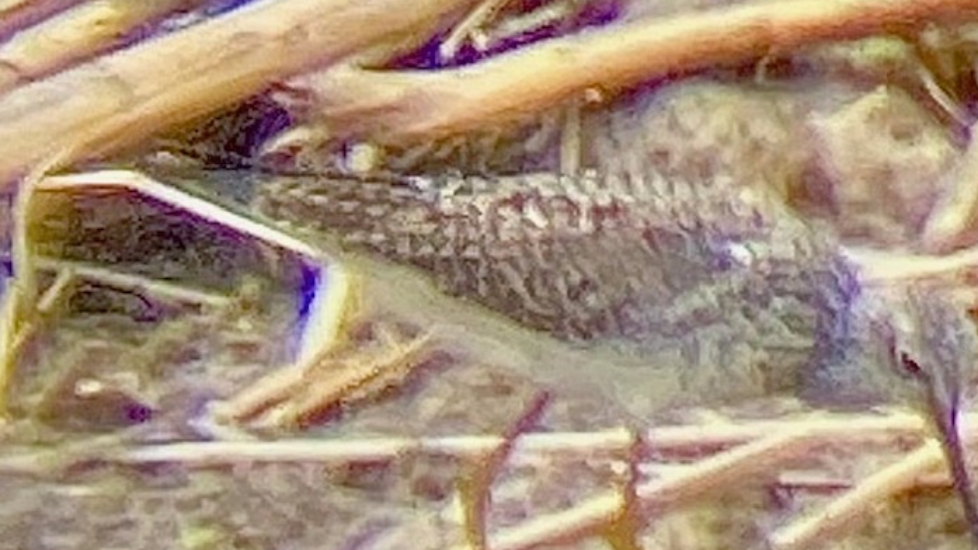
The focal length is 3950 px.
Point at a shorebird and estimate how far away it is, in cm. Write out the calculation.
Position in the image: (637, 286)
Edges: (205, 185), (967, 366)
Apparent size = sqrt((967 - 205)^2 + (366 - 185)^2) = 783 px
True size: about 19.2 cm
Distance from the camera = focal length * true size / apparent size = 3950 * 19.2 / 783 = 96.9 cm
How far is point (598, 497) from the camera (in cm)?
96.1
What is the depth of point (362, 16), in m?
0.965
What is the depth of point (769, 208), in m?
0.977
